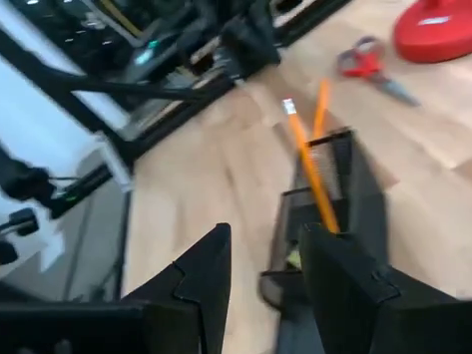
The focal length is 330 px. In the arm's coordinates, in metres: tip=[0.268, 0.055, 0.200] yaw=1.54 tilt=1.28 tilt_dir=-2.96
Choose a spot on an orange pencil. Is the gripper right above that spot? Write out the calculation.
Orange pencil: at (309, 164)
Spot straight below the gripper: below the image
Offset right in the image ≈ -0.013 m
Offset up in the image ≈ 0.163 m
Image right, in the arm's axes = (cos(yaw), sin(yaw)) = (cos(1.54), sin(1.54)) = (0.031, 1.000)
Image up, in the arm's axes = (-sin(yaw), cos(yaw)) = (-1.000, 0.031)
Move = offset right · image right + offset up · image up = -0.013 · (0.031, 1.000) + 0.163 · (-1.000, 0.031) = (-0.163, -0.008) m
New position = tip + move = (0.268, 0.055) + (-0.163, -0.008) = (0.105, 0.047) m
Length of the move = √((-0.163)² + (-0.008)²) = 0.163 m
Lined up (within 0.02 m)? 0.163 ≥ 0.02, so no
